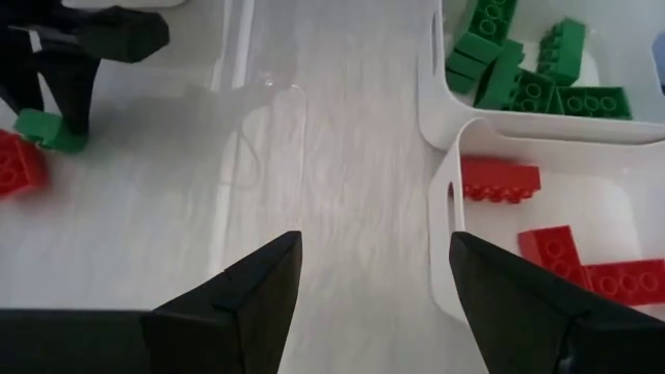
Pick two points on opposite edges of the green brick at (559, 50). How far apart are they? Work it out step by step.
Actual span ~ 3.5 cm
Endpoints: (540, 48), (580, 54)
Apparent span = sqrt((580 - 540)**2 + (54 - 48)**2) = 40 px
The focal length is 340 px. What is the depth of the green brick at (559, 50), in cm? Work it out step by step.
Distance = focal length * actual span / apparent span = 340 * 3.5 / 40 = 29.8 cm
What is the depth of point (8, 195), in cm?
25.1
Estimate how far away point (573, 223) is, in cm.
28.8
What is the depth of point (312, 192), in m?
0.29
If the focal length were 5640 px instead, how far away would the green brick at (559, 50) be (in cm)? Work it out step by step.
Distance = focal length * actual span / apparent span = 5640 * 3.5 / 40 = 493.5 cm
